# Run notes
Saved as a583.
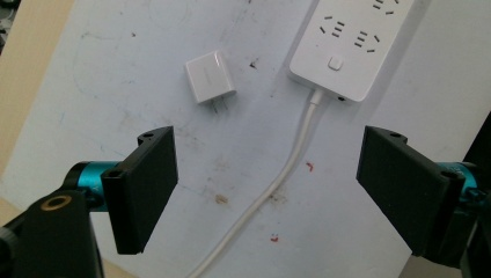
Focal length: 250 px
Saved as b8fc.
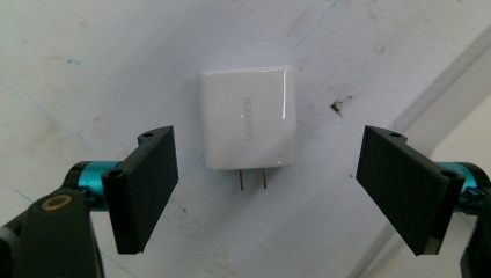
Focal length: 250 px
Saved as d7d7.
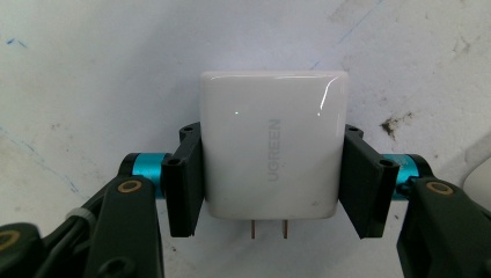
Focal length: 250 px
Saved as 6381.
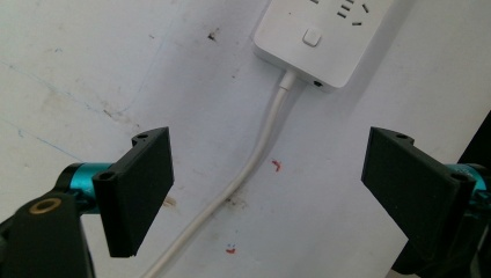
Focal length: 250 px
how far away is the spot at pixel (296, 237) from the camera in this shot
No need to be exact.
Approx. 24 centimeters
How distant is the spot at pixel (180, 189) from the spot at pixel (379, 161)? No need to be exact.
Approx. 19 centimeters
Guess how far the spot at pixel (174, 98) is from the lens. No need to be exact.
Approx. 24 centimeters
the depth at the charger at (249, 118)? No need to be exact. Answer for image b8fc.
Approx. 12 centimeters
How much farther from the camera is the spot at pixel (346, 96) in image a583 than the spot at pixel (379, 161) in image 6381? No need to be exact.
16 centimeters
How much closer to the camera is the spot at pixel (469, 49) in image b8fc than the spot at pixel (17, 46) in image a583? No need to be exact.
19 centimeters
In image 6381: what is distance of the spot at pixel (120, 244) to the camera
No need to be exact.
Approx. 7 centimeters
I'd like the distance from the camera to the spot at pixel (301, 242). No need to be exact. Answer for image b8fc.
Approx. 16 centimeters
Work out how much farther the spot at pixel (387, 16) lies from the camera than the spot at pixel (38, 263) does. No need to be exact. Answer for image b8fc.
Approx. 9 centimeters
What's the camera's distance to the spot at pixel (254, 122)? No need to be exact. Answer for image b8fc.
Approx. 12 centimeters
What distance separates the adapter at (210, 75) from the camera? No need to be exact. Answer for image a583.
Approx. 28 centimeters
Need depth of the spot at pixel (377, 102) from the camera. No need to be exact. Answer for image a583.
Approx. 28 centimeters
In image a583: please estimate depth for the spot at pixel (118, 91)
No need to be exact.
Approx. 32 centimeters
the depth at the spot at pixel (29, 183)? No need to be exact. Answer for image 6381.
Approx. 26 centimeters
